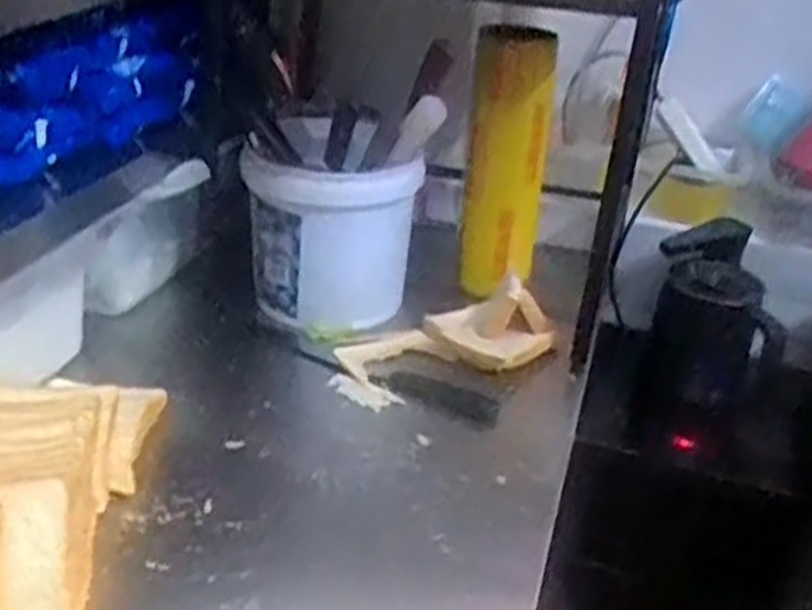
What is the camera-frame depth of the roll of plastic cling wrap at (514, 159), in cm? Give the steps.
Edges: (514, 25), (489, 296)
Actual size across the line of sight ≈ 31.3 cm
Apparent size = √((514 − 489)² + (296 − 25)²) = 272 px
Focal length ≈ 990 px
Depth = focal length × actual size / apparent size = 990 × 31.3 / 272 = 113.9 cm
